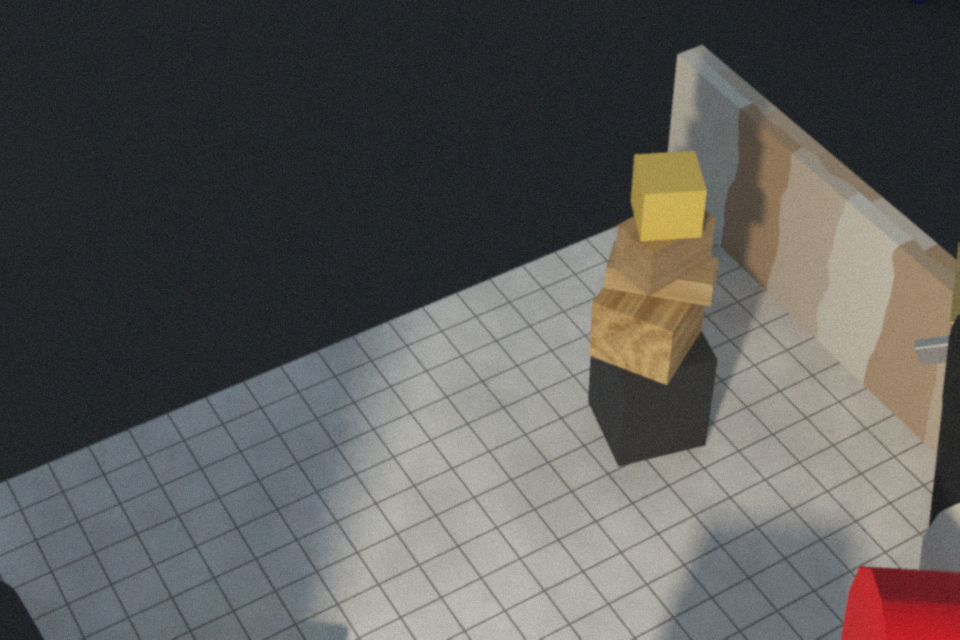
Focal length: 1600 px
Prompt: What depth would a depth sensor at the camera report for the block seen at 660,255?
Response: Roughly 85.0 cm from the viewpoint.

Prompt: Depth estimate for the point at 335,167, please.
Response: The depth is 249.1 cm.

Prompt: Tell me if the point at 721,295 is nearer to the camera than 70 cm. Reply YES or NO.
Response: NO

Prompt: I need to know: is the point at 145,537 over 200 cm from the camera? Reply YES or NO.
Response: NO

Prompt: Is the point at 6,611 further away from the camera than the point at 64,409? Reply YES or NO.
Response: NO

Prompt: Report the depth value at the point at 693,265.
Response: The point at 693,265 sits about 87.8 cm away.

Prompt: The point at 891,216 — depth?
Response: Estimated at 93.5 cm.

